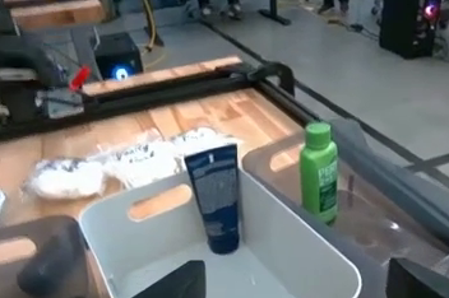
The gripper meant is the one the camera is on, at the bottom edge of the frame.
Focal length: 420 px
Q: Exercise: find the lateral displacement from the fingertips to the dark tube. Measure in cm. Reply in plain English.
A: Approximately 5.2 cm to the left.
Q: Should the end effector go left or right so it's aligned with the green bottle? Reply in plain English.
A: right
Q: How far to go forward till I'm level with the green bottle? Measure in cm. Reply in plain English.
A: Roughly 27.3 cm ahead of the tips.
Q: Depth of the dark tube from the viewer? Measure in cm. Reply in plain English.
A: Approximately 35.9 cm.
